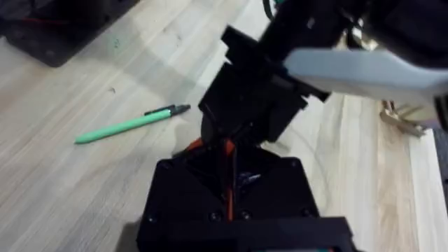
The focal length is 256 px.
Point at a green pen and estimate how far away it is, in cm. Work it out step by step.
Position in the image: (129, 125)
Opposite edges: (75, 140), (190, 105)
Apparent span = sqrt((190 - 75)^2 + (140 - 105)^2) = 120 px
Real span: about 14.8 cm
Depth = focal length * real span / apparent span = 256 * 14.8 / 120 = 31.6 cm
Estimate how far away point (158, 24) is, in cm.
42.2
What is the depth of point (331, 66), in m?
0.165
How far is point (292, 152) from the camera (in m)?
0.413
